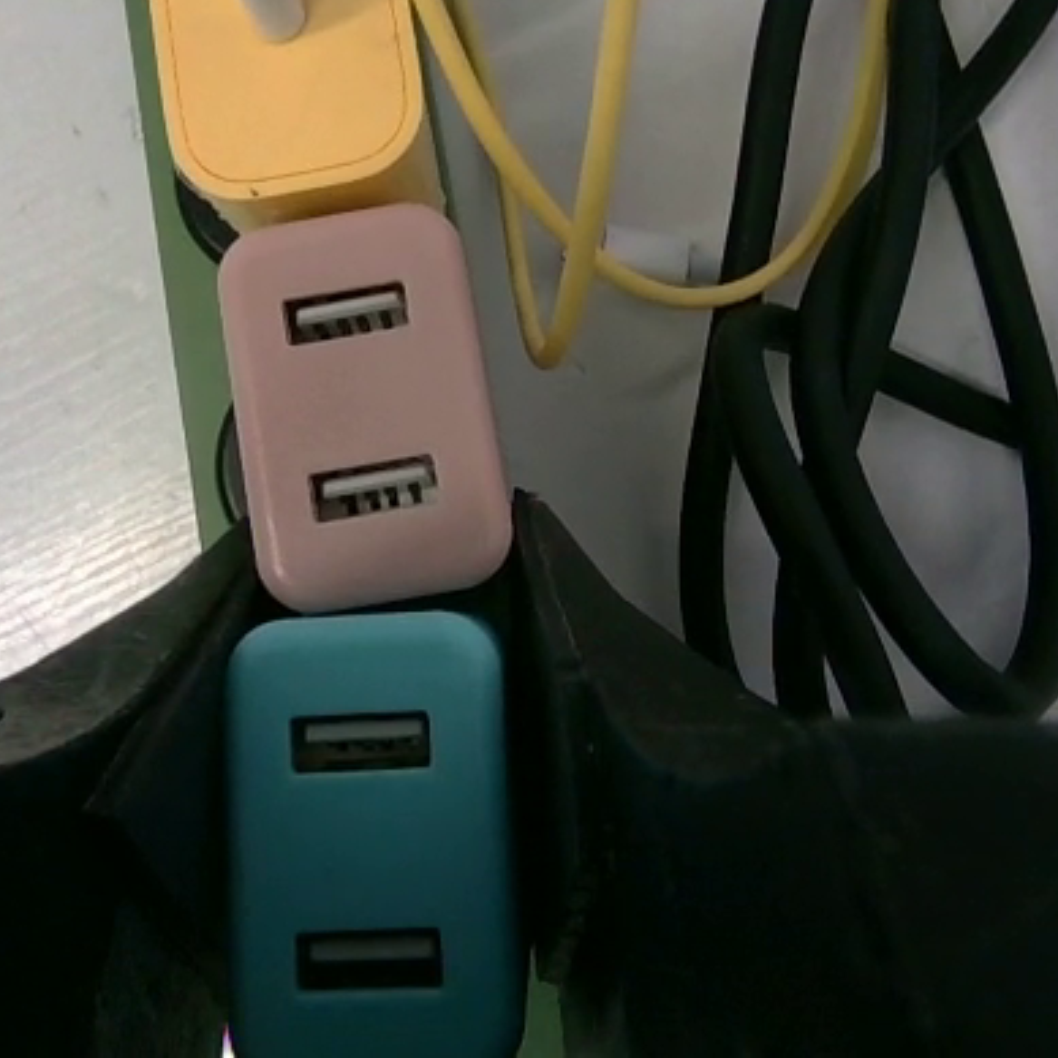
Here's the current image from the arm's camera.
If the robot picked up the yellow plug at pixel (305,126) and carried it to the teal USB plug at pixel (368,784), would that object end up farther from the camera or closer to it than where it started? Closer.
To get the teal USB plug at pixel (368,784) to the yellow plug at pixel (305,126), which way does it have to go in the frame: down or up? Up.
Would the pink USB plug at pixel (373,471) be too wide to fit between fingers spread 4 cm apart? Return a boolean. False
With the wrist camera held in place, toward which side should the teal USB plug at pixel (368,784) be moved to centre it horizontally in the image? Right.
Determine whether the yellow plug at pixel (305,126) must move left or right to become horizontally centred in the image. Right.
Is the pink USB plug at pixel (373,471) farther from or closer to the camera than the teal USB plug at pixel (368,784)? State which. Farther.
